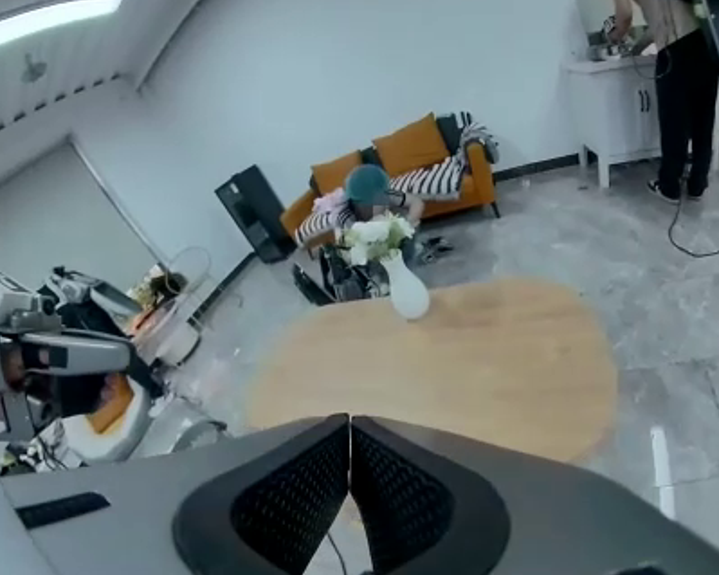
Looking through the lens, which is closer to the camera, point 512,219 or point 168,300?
point 512,219

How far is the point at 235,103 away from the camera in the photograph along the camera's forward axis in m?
2.254

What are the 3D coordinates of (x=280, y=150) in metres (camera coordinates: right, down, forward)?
(-0.787, -1.368, 2.488)

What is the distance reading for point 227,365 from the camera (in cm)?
189.2

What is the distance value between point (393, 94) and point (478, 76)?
65.3 cm

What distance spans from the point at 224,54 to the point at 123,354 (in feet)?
9.902

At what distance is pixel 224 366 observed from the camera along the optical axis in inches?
74.69

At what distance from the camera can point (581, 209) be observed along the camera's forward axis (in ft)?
4.433

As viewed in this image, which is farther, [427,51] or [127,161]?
[127,161]

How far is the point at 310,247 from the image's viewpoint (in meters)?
2.388

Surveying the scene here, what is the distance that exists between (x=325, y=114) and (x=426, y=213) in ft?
4.233

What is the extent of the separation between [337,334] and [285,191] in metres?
2.401

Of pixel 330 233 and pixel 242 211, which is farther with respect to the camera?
pixel 242 211

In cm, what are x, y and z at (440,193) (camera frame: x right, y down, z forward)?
(51.7, -59.5, 164.8)

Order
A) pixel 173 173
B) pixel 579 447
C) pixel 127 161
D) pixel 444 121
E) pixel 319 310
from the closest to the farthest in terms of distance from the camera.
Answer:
pixel 579 447
pixel 319 310
pixel 444 121
pixel 127 161
pixel 173 173

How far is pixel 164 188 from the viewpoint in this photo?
8.674ft

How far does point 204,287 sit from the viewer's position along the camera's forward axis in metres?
2.991

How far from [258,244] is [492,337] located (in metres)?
2.825

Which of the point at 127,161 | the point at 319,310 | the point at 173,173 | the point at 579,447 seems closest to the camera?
the point at 579,447

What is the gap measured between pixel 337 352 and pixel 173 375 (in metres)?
2.231

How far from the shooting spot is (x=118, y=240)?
231.5 cm

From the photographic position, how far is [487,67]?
1.529 m

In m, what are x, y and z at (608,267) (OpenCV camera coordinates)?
(1.146, -0.090, 1.006)
